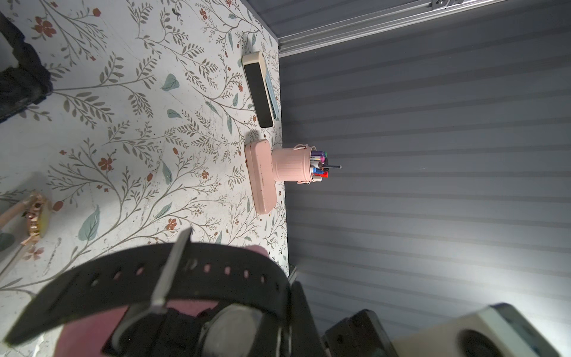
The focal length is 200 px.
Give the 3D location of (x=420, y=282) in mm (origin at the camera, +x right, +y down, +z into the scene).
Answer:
(404, 289, 596)

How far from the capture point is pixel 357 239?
0.650 m

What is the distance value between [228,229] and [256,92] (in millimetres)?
288

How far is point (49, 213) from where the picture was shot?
172 mm

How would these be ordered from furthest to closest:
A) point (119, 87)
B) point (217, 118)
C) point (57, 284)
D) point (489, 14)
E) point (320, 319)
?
point (320, 319) → point (489, 14) → point (217, 118) → point (119, 87) → point (57, 284)

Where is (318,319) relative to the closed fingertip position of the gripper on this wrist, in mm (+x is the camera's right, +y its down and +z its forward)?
(125, 439, 644)

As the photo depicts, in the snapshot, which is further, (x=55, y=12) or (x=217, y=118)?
(x=217, y=118)

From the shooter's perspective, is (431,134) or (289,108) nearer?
(431,134)

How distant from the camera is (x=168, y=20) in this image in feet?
0.897

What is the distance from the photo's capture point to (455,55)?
50.6 cm

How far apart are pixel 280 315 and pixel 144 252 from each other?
5.5cm

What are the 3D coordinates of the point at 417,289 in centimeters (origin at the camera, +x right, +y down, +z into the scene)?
(39.9, 31.1, 60.1)

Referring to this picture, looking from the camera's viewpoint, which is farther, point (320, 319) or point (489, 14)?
point (320, 319)

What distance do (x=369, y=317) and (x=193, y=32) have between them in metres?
0.413

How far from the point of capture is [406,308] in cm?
62.0

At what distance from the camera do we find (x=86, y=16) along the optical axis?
0.636 ft

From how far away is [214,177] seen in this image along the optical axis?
357 mm

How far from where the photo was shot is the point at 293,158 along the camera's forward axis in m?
0.524

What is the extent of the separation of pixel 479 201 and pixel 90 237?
772 millimetres

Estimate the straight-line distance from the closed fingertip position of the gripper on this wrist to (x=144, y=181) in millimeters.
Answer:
235

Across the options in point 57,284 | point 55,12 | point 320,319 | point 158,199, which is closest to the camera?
point 57,284

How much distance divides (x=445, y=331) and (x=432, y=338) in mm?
14

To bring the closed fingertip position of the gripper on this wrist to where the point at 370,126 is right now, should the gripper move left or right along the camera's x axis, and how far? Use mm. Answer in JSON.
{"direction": "right", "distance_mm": 255}

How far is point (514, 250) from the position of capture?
0.507 meters

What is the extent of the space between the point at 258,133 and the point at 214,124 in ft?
0.516

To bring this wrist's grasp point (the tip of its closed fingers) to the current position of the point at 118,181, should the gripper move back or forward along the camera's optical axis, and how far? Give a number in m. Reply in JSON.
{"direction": "forward", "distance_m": 0.125}

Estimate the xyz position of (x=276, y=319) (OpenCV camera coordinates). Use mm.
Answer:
(-3, 47, 71)
